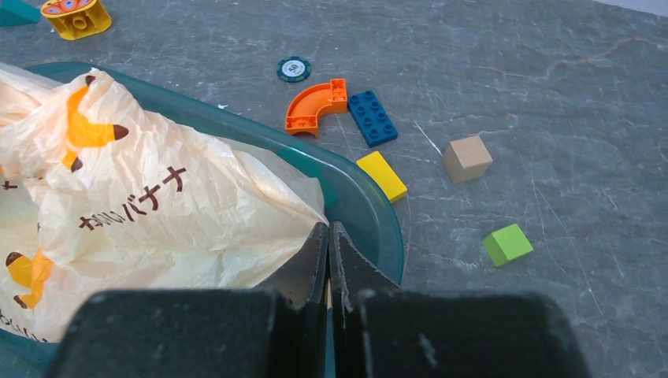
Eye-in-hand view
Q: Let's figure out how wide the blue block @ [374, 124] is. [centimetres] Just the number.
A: 3.2
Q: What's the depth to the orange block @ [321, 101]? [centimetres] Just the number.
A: 36.0
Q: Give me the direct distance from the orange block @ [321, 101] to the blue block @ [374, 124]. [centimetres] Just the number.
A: 6.2
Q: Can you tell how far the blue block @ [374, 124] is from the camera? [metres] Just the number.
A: 0.348
